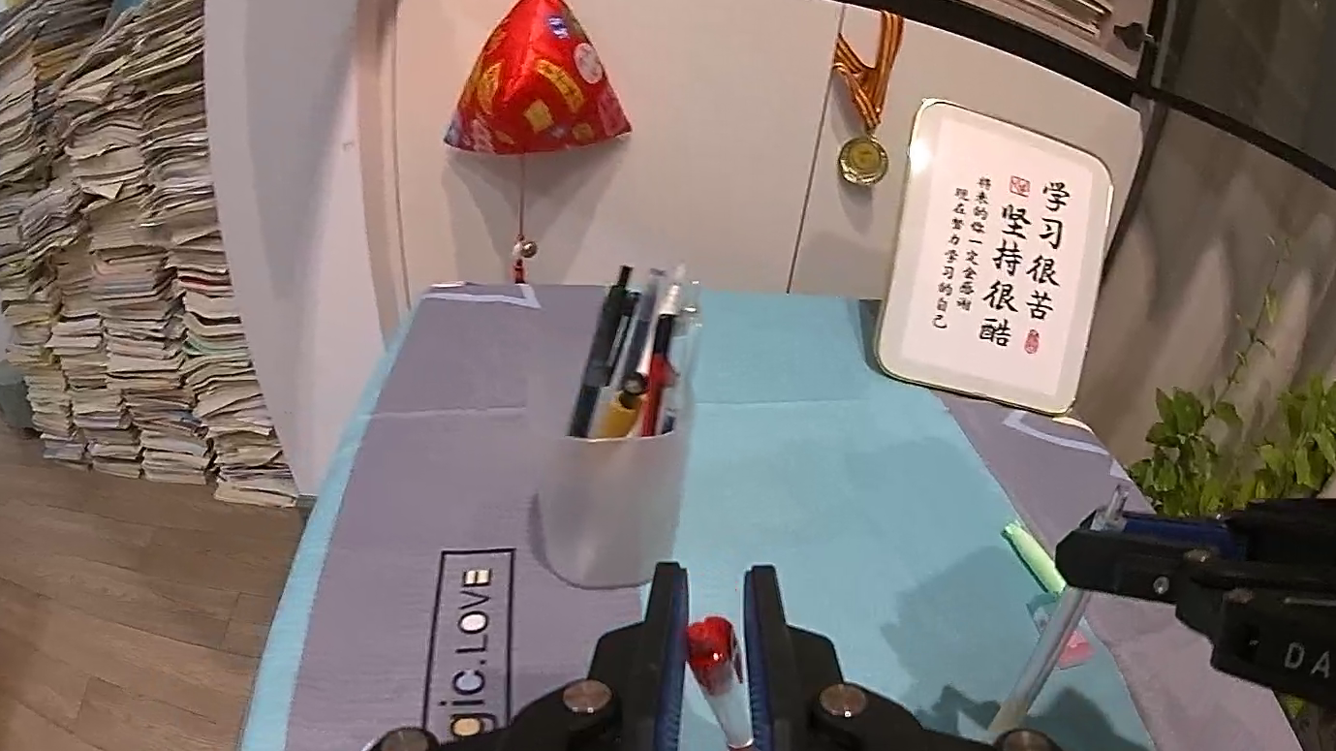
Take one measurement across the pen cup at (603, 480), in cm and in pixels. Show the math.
Physical size ≈ 6.1 cm
Endpoints: (544, 472), (681, 492)
Size in the image = √((681 - 544)² + (492 - 472)²) = 138 px
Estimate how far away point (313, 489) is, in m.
0.817
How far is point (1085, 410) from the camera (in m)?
0.981
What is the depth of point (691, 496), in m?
0.338
